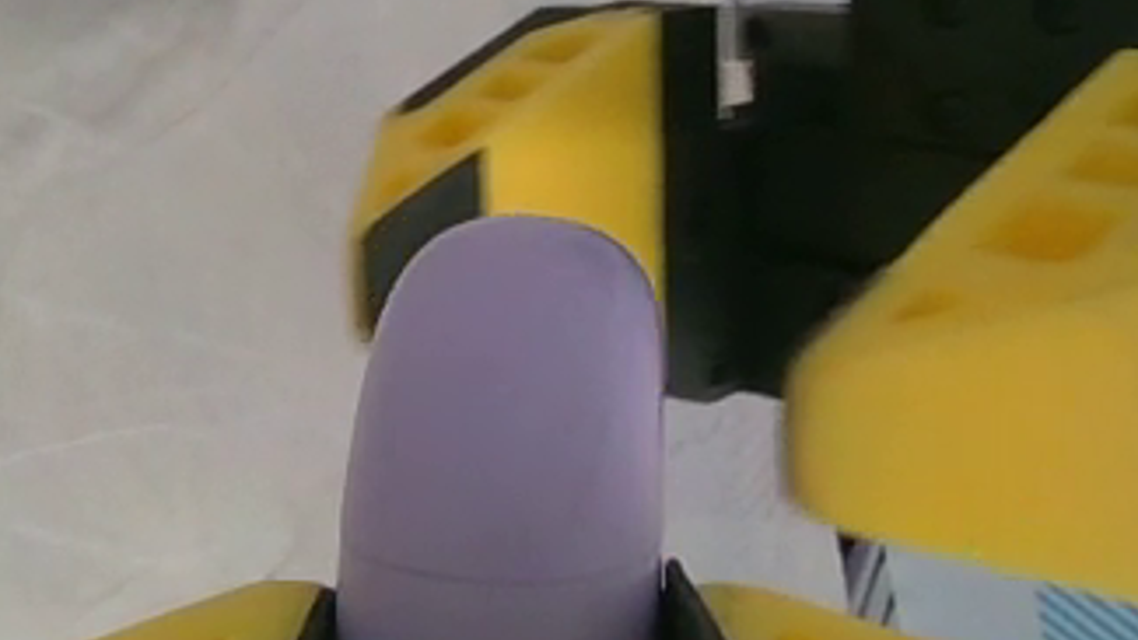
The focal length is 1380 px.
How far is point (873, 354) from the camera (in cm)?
11.6
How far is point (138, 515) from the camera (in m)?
0.261
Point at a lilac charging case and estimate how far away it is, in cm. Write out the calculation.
Location: (502, 491)
Opposite edges: (340, 561), (658, 582)
Size in pixels = sqrt((658 - 340)^2 + (582 - 561)^2) = 319 px
True size ≈ 1.9 cm
Depth = focal length * true size / size in pixels = 1380 * 1.9 / 319 = 8.2 cm
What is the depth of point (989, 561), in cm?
11.8
